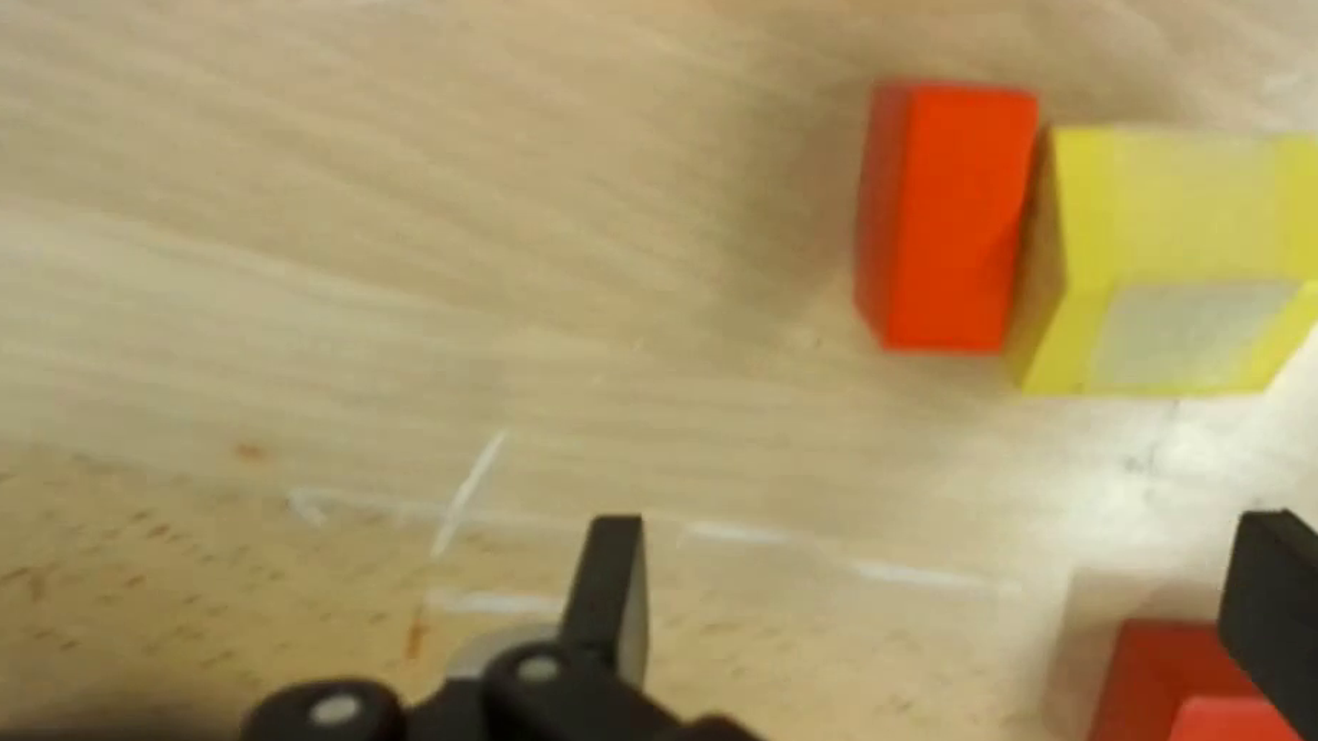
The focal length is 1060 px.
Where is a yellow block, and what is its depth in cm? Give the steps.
Location: (1180, 284)
Endpoints: (1174, 395), (1177, 130)
Apparent size = √((1177 − 1174)² + (395 − 130)²) = 265 px
Actual size ≈ 3.8 cm
Distance = focal length × actual size ÷ apparent size = 1060 × 3.8 ÷ 265 = 15.2 cm
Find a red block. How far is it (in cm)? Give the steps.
Location: (950, 144)
Endpoints: (921, 350), (958, 85)
Apparent size = √((958 − 921)² + (350 − 85)²) = 268 px
Actual size ≈ 3.9 cm
Distance = focal length × actual size ÷ apparent size = 1060 × 3.9 ÷ 268 = 15.4 cm
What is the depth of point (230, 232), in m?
0.18
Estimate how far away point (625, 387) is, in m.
0.19
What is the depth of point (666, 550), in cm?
20.6
